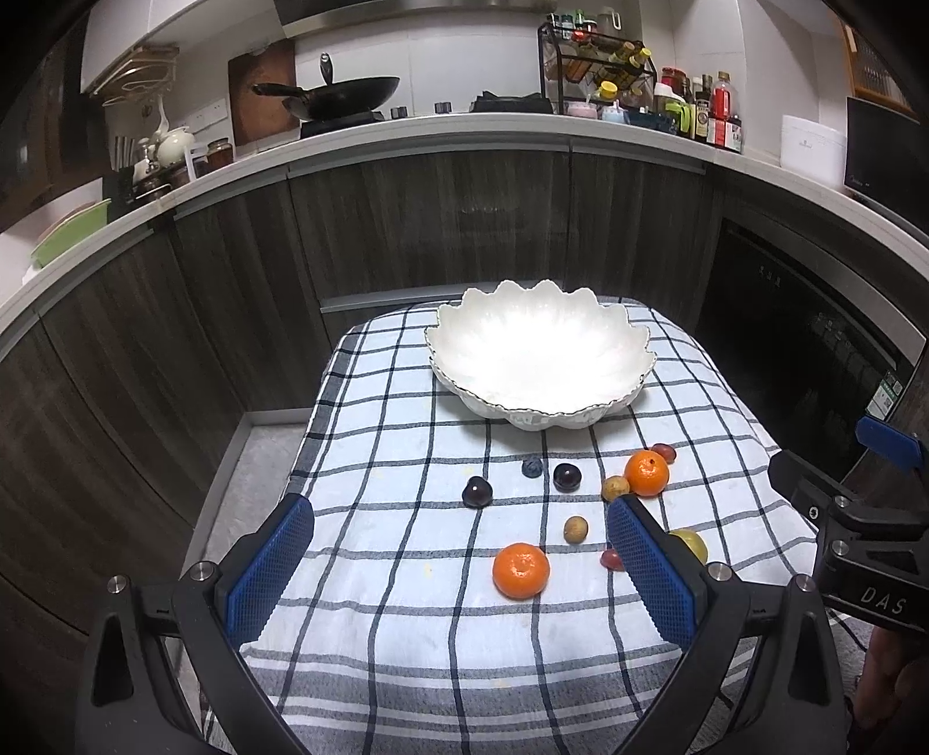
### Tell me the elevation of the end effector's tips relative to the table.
179 mm

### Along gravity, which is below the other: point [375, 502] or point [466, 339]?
point [375, 502]

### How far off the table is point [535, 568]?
29 mm

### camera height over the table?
291 mm

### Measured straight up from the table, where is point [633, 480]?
15 mm

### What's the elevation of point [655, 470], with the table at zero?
29 mm

